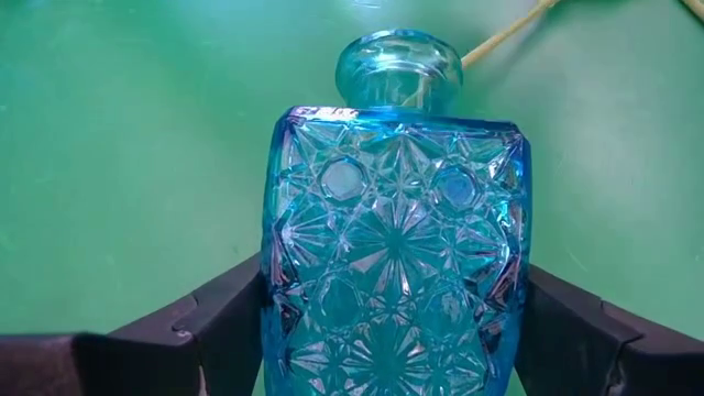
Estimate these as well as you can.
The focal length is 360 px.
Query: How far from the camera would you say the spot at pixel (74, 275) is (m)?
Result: 0.139 m
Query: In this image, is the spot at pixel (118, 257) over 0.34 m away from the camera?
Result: no
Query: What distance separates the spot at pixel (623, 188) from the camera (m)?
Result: 0.147 m
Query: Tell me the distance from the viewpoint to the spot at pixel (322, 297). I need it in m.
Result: 0.085 m
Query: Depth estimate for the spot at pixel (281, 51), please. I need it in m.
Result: 0.178 m
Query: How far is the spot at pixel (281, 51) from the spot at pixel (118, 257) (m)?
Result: 0.119 m
